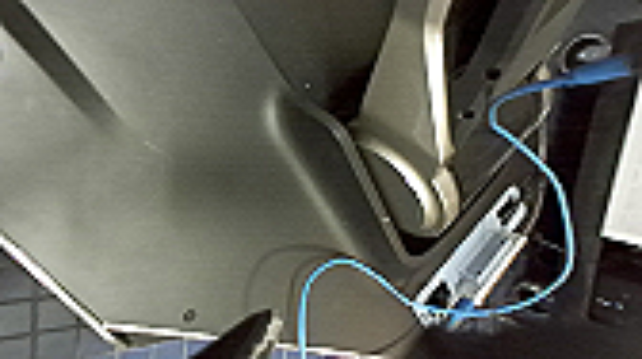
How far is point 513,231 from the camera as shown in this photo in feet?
1.52

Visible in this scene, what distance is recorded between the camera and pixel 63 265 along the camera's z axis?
22.9 centimetres

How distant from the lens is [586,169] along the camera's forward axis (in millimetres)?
1002

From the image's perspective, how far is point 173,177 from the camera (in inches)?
10.12

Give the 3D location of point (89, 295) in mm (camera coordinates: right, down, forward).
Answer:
(-159, 75, 239)

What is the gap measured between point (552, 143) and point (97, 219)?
1396 millimetres

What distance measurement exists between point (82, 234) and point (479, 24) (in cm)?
29.1

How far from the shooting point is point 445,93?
21.2cm

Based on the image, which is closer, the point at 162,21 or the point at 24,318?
the point at 162,21

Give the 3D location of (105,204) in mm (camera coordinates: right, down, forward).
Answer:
(-147, 11, 237)

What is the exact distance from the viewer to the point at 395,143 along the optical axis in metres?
0.26

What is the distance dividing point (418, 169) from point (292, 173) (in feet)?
0.35

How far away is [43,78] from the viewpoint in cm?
21.2

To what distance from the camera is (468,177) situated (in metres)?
0.27

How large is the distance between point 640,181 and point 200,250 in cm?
116.5

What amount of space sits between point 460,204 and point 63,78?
0.963 ft

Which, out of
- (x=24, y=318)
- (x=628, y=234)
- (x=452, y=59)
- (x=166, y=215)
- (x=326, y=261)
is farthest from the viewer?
(x=628, y=234)

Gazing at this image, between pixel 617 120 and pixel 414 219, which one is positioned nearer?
pixel 414 219

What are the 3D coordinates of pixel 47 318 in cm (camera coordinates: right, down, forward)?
(-41.7, 20.2, 52.8)

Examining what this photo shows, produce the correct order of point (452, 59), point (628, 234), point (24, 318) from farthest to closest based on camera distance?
point (628, 234), point (24, 318), point (452, 59)

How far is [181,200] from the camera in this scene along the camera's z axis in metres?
0.26

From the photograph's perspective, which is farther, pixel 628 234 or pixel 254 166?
pixel 628 234

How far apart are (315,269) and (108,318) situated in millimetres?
168
